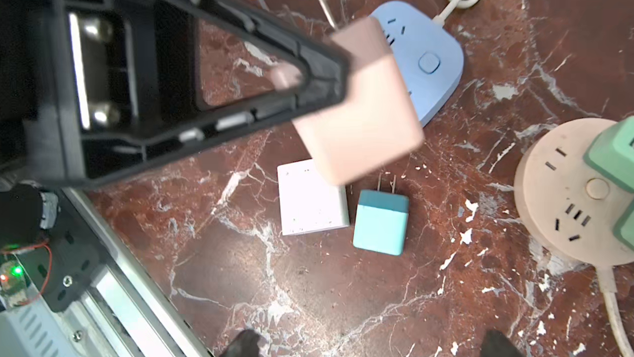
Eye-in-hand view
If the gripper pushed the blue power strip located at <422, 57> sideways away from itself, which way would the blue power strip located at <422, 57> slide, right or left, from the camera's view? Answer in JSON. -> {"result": "right"}
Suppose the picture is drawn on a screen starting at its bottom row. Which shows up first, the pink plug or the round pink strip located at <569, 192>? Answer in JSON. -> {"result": "the round pink strip"}
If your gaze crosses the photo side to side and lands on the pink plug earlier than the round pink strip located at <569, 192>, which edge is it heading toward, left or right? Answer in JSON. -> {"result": "right"}
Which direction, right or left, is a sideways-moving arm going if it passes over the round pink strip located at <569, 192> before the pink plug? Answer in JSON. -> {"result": "left"}
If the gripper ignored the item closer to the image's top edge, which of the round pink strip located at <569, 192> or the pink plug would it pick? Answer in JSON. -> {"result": "the round pink strip"}
